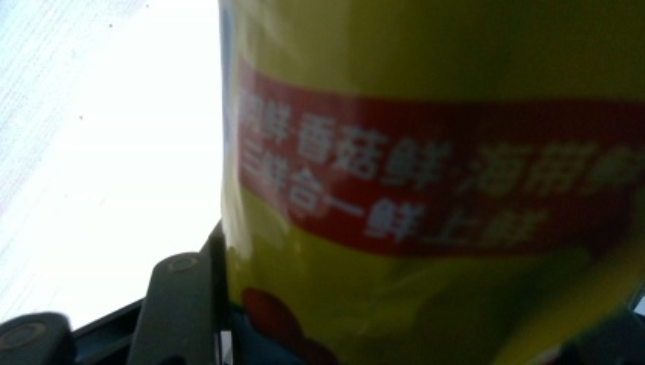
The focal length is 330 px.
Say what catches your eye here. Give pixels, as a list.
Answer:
- red band (425, 189)

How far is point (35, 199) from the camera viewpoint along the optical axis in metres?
0.201

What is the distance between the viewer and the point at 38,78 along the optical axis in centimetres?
17.0

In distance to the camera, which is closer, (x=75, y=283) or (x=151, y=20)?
(x=151, y=20)

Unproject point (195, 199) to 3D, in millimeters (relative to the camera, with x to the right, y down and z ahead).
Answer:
(-148, 19, 388)

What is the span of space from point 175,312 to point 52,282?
264 millimetres

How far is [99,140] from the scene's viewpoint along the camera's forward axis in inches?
8.71

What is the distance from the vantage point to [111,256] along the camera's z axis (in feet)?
0.995

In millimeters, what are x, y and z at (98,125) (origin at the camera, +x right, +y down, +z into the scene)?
(-145, -38, 214)

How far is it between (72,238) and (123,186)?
5.2 centimetres

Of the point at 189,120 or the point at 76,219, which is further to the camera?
the point at 189,120

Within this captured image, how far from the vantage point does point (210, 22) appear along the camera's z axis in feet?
0.852

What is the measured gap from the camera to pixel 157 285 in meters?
0.071

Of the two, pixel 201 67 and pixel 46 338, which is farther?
pixel 201 67

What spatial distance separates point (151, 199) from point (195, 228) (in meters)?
0.116

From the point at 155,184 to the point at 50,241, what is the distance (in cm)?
9.6

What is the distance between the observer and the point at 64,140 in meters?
0.198

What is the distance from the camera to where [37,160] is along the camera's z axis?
188mm
